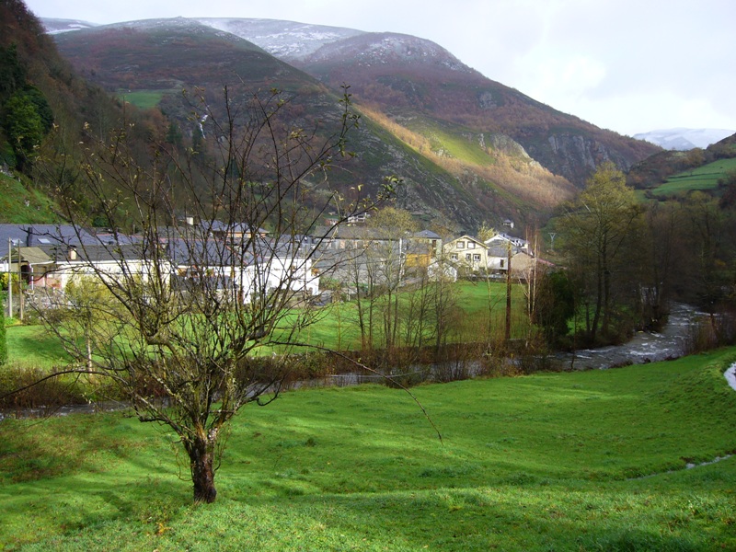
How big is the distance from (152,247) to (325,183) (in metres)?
2.39

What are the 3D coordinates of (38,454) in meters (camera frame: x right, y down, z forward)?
(-9.46, 5.13, 14.15)

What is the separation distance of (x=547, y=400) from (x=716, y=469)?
36.1 ft

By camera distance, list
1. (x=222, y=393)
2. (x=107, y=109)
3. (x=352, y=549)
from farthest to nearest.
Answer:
(x=107, y=109)
(x=222, y=393)
(x=352, y=549)

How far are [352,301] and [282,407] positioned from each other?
42.7ft

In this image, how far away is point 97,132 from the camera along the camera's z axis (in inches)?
2224

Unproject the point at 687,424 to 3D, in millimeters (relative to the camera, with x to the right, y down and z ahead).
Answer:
(10606, 4929, 16359)

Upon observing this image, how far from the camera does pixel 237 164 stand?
20.2ft

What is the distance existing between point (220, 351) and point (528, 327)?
102 ft

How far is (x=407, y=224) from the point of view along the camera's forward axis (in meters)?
33.1

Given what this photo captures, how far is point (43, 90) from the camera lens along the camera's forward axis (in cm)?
5847

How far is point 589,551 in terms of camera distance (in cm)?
585

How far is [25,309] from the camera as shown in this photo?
31.5 meters

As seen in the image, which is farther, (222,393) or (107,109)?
(107,109)

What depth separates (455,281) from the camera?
34.2 m

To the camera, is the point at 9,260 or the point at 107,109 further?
the point at 107,109

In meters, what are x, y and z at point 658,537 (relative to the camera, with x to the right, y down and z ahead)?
(3.49, 3.15, 5.94)

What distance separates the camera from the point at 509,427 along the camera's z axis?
17.1 m

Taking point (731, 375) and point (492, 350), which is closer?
point (731, 375)

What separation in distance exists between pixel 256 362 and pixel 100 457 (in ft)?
27.4

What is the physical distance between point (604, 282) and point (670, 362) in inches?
306

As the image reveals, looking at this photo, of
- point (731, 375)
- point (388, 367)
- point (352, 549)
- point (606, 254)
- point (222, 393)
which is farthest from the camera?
point (606, 254)

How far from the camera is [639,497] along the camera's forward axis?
8.43 meters
